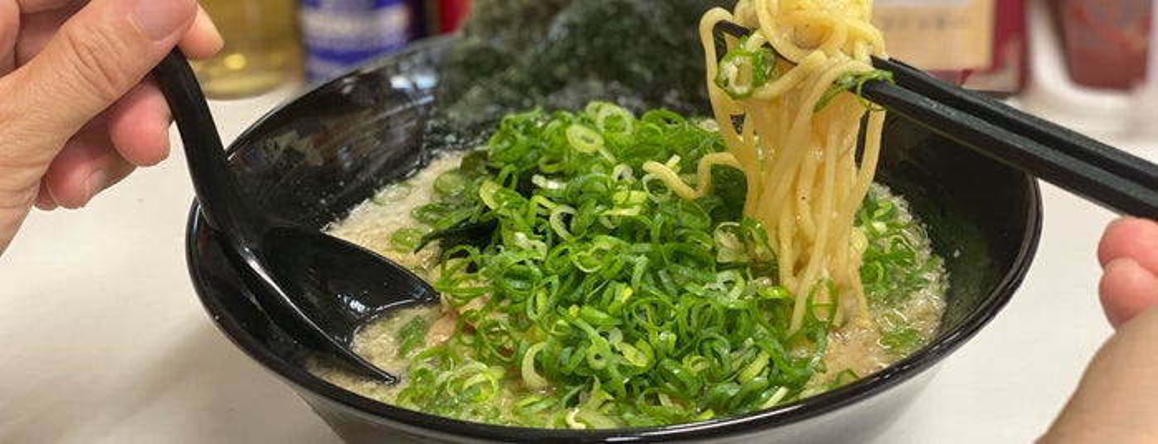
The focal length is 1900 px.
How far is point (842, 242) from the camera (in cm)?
46.5
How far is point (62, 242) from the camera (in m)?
0.598
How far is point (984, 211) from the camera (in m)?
0.484
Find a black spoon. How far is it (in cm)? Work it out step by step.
Position in the image: (285, 249)
Edges: (153, 70), (395, 378)
Apparent span = √((395 − 153)² + (378 − 70)²) = 392 px
Actual span ≈ 9.8 cm
Distance from the camera = focal length × actual span / apparent span = 1900 × 9.8 / 392 = 47.5 cm
